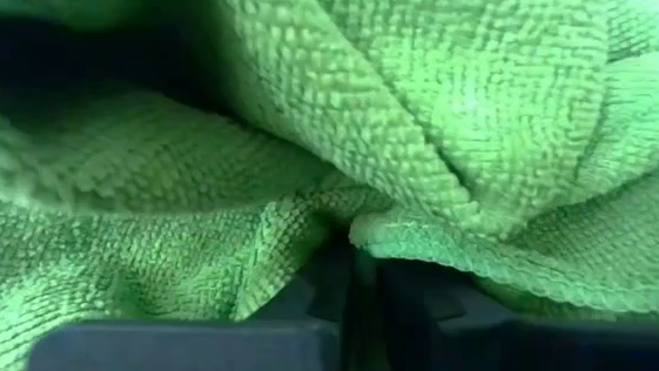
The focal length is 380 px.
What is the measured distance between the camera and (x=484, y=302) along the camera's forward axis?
65 millimetres

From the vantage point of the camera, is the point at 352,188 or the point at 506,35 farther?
the point at 352,188

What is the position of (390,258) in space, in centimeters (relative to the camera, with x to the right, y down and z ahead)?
(1.4, 1.7, 8.6)

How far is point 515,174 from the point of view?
6.8cm

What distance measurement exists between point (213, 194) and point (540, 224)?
6.8 centimetres

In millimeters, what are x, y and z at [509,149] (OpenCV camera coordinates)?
(32, -6, 68)

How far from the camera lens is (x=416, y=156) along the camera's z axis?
68 millimetres

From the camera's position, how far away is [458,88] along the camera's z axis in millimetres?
70

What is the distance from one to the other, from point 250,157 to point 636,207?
0.082m

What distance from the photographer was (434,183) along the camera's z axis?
0.225 ft

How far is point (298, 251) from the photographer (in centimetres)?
9.0

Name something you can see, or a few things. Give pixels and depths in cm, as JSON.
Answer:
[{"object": "lime green towel", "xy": [407, 238], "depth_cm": 8.1}]

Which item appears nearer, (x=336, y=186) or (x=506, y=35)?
(x=506, y=35)

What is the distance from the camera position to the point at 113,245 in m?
0.094

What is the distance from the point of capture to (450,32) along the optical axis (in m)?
0.069

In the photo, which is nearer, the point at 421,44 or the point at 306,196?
the point at 421,44

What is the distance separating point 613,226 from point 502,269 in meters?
0.028
